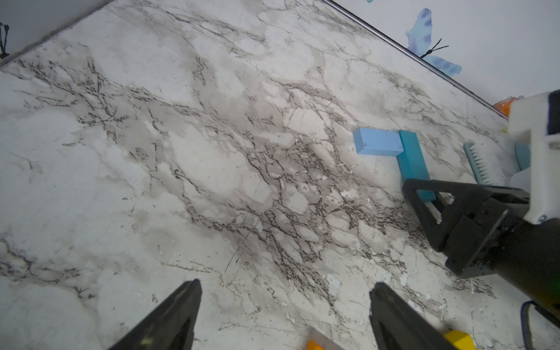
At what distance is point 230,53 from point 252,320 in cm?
28.0

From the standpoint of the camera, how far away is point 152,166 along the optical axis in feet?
0.597

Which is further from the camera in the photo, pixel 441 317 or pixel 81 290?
pixel 441 317

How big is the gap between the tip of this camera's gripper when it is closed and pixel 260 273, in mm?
86

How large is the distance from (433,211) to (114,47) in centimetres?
41.4

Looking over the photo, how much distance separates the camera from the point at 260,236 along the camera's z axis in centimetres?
18.5

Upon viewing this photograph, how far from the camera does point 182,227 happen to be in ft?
0.562

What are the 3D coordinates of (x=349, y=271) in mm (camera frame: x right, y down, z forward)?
(67, 86, 195)

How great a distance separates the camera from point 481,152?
295mm

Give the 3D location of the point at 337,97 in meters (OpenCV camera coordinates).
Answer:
(0.077, -0.106, 0.276)

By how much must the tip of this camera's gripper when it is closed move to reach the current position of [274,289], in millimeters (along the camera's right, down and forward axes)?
(-7, 41, 78)

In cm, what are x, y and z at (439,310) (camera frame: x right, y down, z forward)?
(16.5, 13.0, 20.5)

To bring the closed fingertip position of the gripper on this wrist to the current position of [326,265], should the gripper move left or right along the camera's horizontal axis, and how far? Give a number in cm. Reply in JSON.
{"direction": "right", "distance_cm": 4.3}

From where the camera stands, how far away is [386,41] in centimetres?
36.7

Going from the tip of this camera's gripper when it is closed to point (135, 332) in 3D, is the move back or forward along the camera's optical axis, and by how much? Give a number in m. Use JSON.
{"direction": "back", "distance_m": 0.031}

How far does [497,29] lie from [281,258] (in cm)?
49.0

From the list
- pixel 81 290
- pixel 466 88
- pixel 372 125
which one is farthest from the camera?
pixel 466 88

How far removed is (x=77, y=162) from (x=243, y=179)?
14.0cm

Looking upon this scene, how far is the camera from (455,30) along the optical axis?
34.8 centimetres

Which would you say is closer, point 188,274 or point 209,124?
point 188,274

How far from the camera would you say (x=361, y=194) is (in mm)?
230

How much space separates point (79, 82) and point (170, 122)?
0.091 metres

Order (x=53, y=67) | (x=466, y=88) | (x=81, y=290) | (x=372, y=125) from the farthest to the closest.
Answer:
(x=466, y=88) > (x=372, y=125) > (x=53, y=67) > (x=81, y=290)

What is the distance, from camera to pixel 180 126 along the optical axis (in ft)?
0.665

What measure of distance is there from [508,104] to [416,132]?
11.41 inches

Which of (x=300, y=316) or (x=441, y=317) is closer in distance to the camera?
(x=300, y=316)

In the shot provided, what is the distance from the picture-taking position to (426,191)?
233 millimetres
